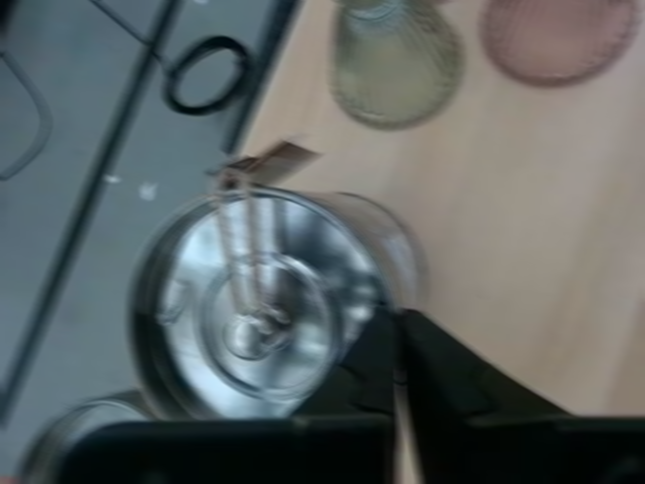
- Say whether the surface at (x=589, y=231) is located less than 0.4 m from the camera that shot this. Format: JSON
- {"answer": true}
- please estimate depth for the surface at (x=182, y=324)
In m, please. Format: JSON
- {"answer_m": 0.12}
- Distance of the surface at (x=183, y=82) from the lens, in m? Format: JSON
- {"answer_m": 1.47}
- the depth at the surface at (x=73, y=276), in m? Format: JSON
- {"answer_m": 1.54}
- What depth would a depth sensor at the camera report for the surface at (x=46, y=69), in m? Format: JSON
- {"answer_m": 1.76}
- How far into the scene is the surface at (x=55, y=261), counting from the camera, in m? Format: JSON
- {"answer_m": 1.58}
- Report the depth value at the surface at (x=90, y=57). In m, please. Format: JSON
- {"answer_m": 1.69}
